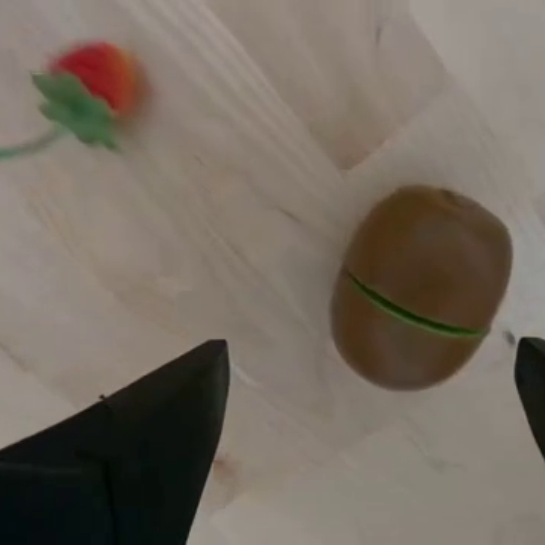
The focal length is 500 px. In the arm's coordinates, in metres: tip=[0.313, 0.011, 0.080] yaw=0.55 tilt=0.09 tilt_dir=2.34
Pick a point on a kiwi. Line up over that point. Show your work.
Kiwi: pixel (421, 285)
Where the gripper would land: (363, 290)
Gap right in the picture ≈ 0.018 m
Gap up in the picture ≈ 0.002 m
Picture right, in the arm's axes = (cos(yaw), sin(yaw)) = (cos(0.55), sin(0.55)) = (0.853, 0.523)
Picture up, in the arm's axes = (-sin(yaw), cos(yaw)) = (-0.523, 0.853)
Move = gap right · picture right + gap up · picture up = 0.018 · (0.853, 0.523) + 0.002 · (-0.523, 0.853) = (0.014, 0.011) m
Goal = tip + move = (0.313, 0.011) + (0.014, 0.011) = (0.327, 0.022) m
Length of the move = √(0.014² + 0.011²) = 0.018 m
Lined up before the move (within 0.02 m)? 0.018 < 0.02, so yes
